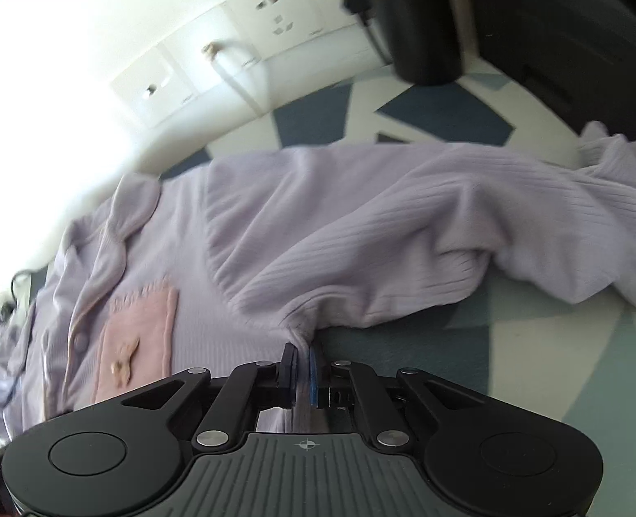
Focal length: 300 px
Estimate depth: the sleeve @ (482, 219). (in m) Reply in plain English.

0.134 meters from the camera.

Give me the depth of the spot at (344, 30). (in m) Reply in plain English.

About 0.294 meters.

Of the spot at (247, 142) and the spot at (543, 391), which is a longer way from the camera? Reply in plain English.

It's the spot at (247, 142).

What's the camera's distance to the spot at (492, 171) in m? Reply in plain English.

I'd estimate 0.151 meters.

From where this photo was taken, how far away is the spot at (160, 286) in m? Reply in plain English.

About 0.245 meters from the camera.

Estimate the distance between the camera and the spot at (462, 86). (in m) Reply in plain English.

It's about 0.259 meters away.

